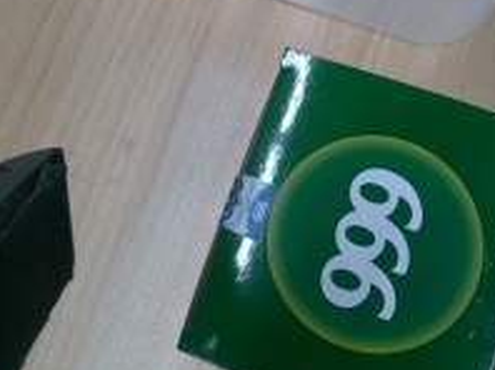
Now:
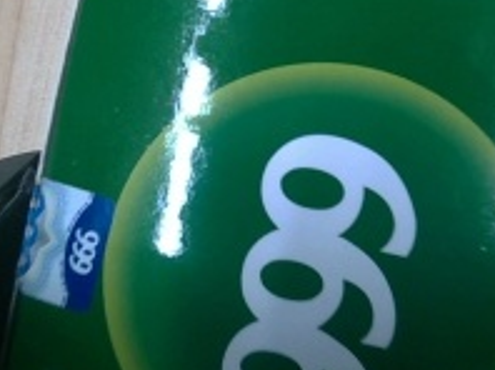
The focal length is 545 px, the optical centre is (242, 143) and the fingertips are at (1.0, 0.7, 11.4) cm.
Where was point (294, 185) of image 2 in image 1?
[365, 190]
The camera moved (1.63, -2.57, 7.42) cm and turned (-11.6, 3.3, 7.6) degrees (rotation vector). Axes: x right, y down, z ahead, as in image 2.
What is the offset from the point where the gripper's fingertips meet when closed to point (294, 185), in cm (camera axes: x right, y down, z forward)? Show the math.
In image 1: (365, 190)
Lens distortion: small
With the camera's turn undone = (365, 190) rotated by (11.6, -3.3, -7.6) degrees = (331, 65)
Shift in y = 65 - 185 = -120 px
Pixels from centre = 65 - 143 = -78 px
Depth = (focal length × move down - pixels from centre × move ahead) / shift = (545 × (-2.57) - (-78) × 7.42) / (-120) = (-1400.65 - (-578.76)) / (-120) = -821.89 / (-120) = 6.8 cm
Right of the camera = (x - centre x) × depth / focal length = (294 - 242) × 6.8 / 545 = 0.6 cm
Down from the camera = (y - centre y) × depth / focal length = (185 - 143) × 6.8 / 545 = 0.5 cm
From the fingertips = (right, down, depth) - fingertips = (0.6, 0.5, 6.8) - (1.0, 0.7, 11.4) = (-0.4, -0.2, -4.6) cm
Between the fingers? maybe
